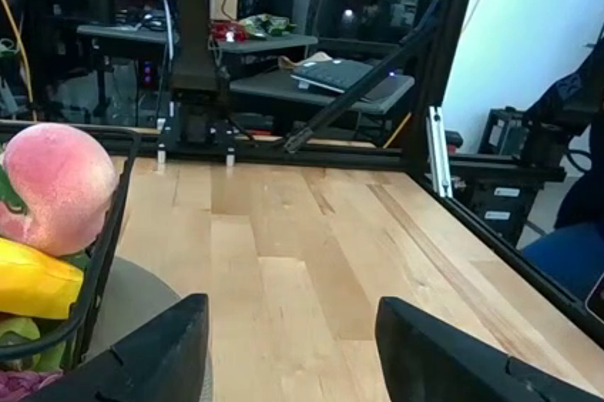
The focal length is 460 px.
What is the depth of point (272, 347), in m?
0.37
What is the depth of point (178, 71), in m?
0.64
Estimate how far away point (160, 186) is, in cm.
67.1
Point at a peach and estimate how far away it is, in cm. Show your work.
Position in the image: (57, 163)
Endpoints: (4, 169), (106, 208)
Size in pixels = √((106 - 4)² + (208 - 169)²) = 109 px
Real size ≈ 6.0 cm
Depth = focal length × real size / size in pixels = 460 × 6.0 / 109 = 25.3 cm
